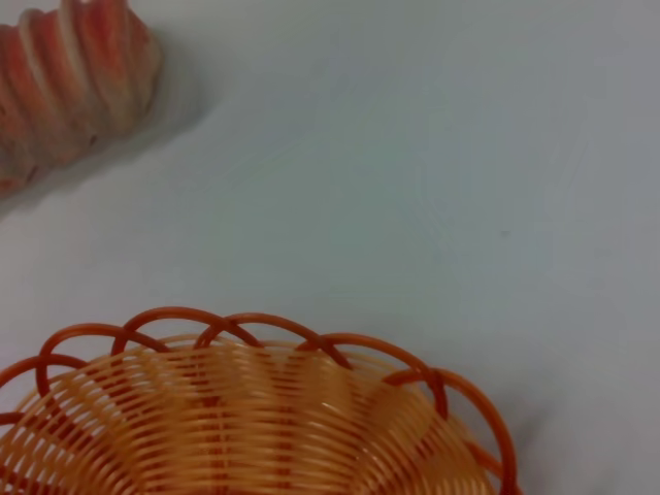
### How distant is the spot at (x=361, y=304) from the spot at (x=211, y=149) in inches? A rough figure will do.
It's about 4 inches.

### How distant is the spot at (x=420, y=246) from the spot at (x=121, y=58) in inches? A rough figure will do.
It's about 5 inches.

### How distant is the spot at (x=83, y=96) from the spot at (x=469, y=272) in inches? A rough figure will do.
It's about 6 inches.

